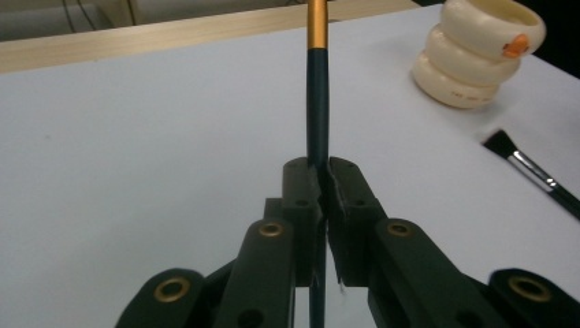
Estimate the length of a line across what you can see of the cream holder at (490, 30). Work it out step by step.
Actual span ≈ 9.6 cm
Opposite edges: (432, 29), (515, 70)
Span in the image = √((515 - 432)² + (70 - 29)²) = 93 px
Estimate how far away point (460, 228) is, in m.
0.237
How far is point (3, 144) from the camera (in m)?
0.216
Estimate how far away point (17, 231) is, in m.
0.179
